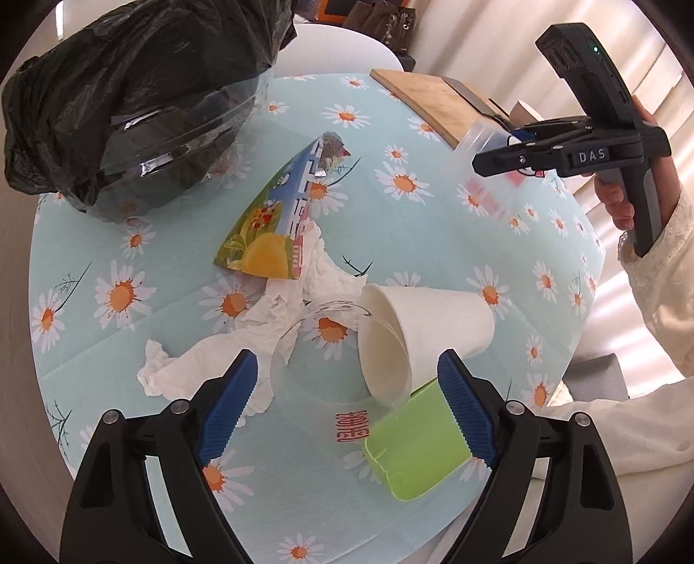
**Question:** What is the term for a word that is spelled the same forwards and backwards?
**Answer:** A palindrome

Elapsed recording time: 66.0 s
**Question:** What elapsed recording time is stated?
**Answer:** 66.0 seconds

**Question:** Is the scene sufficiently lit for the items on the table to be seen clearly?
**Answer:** Yes, the scene is brightly lit and the items on the table are clearly visible.

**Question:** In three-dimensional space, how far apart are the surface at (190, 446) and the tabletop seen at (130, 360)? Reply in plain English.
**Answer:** Roughly 14.6 cm.

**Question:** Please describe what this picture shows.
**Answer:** A gripper is positioned over a table with a daisy-patterned cloth, on which lie a clear cup, a white cup, a green object, crumpled tissue and a colourful packet, while a hand at the right holds another gripping device.

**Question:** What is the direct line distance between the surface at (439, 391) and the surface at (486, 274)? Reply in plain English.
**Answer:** The distance is about 16.1 cm.

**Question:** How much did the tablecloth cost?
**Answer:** The photograph does not show what the tablecloth cost.

